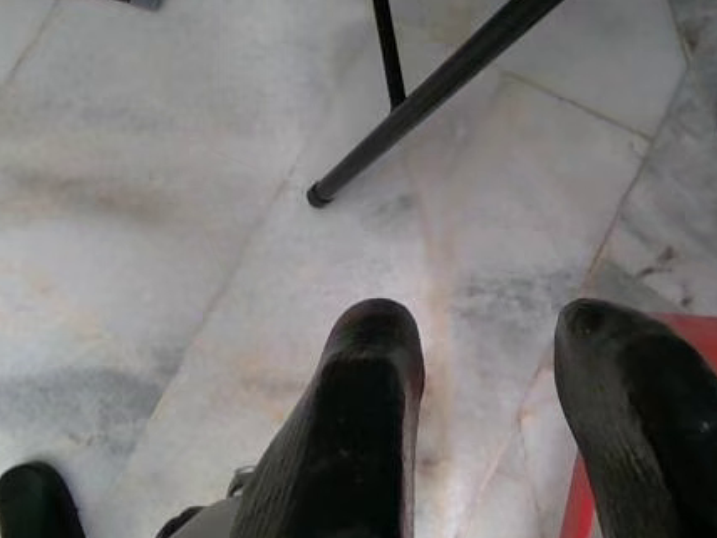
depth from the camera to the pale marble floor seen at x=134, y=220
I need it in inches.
About 27.3 inches.
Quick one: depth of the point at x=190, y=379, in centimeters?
About 66.6 centimeters.
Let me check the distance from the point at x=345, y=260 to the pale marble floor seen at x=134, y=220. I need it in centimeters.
About 21.5 centimeters.
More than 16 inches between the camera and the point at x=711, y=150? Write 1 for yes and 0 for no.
1
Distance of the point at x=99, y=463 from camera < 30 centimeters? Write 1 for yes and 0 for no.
0
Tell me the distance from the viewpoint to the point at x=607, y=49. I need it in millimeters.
About 671 millimeters.
